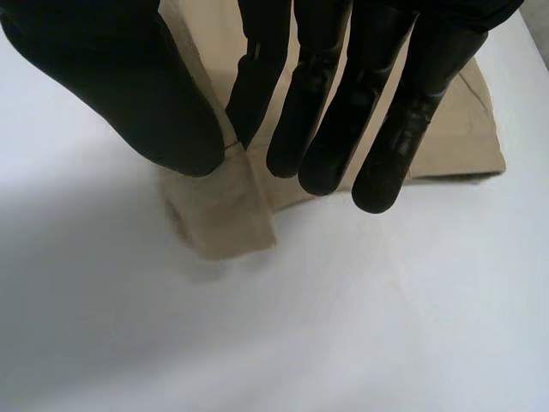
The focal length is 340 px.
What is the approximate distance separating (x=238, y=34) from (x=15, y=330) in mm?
222

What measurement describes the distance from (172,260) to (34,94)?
10.7 cm

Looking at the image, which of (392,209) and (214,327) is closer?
(214,327)

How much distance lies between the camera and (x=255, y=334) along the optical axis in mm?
183

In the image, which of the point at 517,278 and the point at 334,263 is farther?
the point at 517,278

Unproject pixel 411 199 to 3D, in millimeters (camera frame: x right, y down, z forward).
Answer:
(118, -3, 285)

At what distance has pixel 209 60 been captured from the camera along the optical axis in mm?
228

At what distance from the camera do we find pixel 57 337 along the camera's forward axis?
14.2 cm

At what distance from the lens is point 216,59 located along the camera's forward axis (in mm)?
231

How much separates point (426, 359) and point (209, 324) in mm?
167

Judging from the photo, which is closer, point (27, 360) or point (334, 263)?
point (27, 360)

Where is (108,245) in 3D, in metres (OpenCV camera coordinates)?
(-0.078, 0.020, 0.162)

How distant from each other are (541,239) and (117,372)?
1.458ft

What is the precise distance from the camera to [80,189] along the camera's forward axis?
16.3cm

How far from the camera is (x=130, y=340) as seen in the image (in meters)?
0.154

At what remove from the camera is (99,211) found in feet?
0.537

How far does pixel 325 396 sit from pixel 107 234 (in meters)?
0.149

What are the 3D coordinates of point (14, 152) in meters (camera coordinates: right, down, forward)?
(-0.119, -0.023, 0.154)

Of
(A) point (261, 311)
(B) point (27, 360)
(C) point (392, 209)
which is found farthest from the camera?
(C) point (392, 209)

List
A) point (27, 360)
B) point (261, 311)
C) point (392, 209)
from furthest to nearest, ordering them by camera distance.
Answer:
point (392, 209) > point (261, 311) > point (27, 360)

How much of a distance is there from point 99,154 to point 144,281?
6.9 centimetres

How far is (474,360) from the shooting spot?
26.7 cm

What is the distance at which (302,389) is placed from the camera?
18.7 centimetres
